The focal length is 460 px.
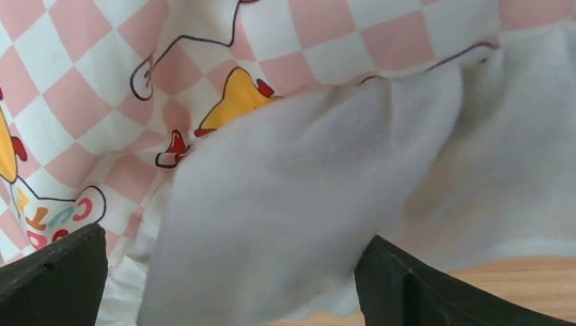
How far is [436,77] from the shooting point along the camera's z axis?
13.2 cm

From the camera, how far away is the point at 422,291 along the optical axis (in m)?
0.091

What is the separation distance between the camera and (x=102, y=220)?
0.538ft

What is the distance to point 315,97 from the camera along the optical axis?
13.4cm

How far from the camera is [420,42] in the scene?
0.124 metres

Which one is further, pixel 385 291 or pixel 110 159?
pixel 110 159

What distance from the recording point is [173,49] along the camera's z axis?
0.459ft

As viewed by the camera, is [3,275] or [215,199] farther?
[215,199]

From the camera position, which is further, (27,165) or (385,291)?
(27,165)

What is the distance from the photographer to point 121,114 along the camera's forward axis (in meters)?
0.135

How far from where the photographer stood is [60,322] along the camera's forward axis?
4.10 inches

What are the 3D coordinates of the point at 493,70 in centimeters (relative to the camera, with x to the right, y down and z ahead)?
(5.8, -2.6, 13.7)

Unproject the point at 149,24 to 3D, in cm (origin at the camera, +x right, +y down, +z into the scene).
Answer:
(-3.8, -3.8, 12.3)

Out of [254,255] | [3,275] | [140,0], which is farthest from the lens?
[254,255]

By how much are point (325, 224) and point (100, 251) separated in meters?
0.069

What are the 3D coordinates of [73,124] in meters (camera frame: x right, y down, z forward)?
(-0.064, -0.012, 0.132)

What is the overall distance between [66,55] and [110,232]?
0.071 m

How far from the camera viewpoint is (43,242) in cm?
15.6

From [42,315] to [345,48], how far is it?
9.9cm

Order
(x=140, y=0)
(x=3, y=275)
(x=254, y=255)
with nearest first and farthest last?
(x=3, y=275) → (x=140, y=0) → (x=254, y=255)

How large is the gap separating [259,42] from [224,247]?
61 mm

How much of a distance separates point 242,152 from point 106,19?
0.169ft

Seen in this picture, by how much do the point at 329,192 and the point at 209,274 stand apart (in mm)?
45
